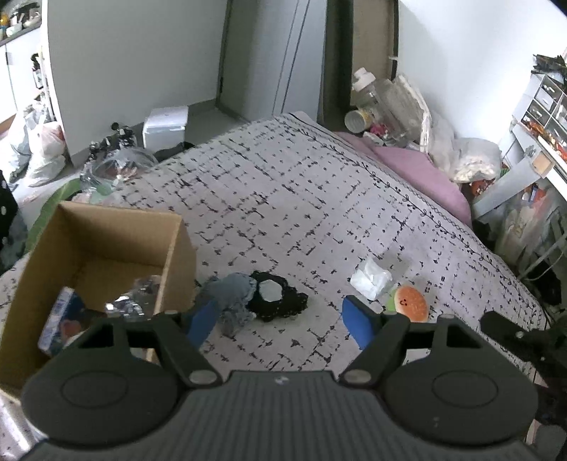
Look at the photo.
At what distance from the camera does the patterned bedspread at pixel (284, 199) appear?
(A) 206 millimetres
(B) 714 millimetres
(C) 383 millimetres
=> C
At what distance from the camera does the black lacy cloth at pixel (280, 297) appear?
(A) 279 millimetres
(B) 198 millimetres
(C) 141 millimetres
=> A
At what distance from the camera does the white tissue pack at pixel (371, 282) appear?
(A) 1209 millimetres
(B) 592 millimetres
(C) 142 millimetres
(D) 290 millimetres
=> D
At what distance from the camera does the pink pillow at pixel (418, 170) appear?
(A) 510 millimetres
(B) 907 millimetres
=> A
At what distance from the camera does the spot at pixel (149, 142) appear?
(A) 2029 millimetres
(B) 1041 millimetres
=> B
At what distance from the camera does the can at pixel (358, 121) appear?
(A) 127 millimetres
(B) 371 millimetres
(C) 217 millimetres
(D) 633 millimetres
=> D
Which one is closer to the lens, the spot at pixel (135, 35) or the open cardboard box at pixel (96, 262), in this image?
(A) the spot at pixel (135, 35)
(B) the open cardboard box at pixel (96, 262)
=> B
